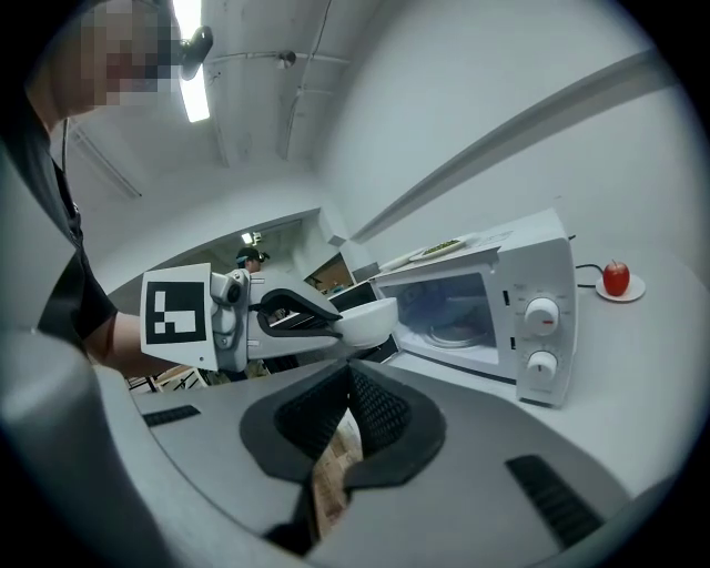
Question: how far away is the point at [272, 178] from the camera in this shot
Answer: 2.23 m

Question: Give me the range from the camera to the point at [395, 209].
Answer: 1.73 m

Question: Going by depth from the camera, is the point at [267, 220] the nearer one relative to the point at [251, 334]?
Answer: no

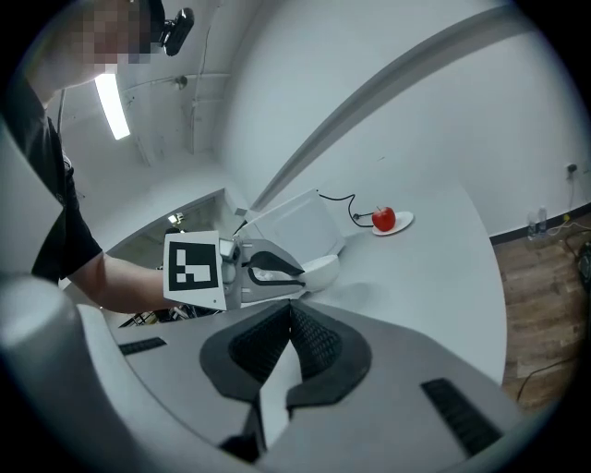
Question: how far away is the point at [201, 196] from the camera in this shot
Answer: 2.36 m

Question: Give me the range from the camera to the bowl at [321, 269].
Answer: 0.22 m

Question: Going by depth from the camera, is the point at [183, 191] the nearer one relative to the point at [304, 112]?
Answer: no

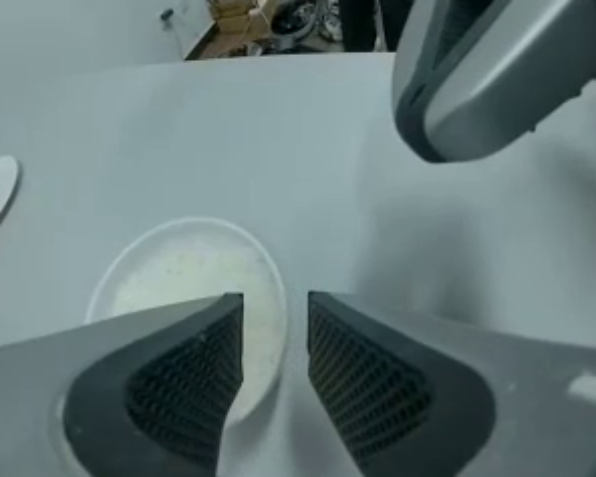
Question: how far away is the bowl at [176, 280] from the camera in this shot
Answer: 0.19 m

Question: Give me the range from the camera to the point at [286, 107].
Answer: 0.25 m

Question: Going by depth from the camera, is the point at [15, 135] the nearer one relative to the point at [107, 276]?
Answer: no

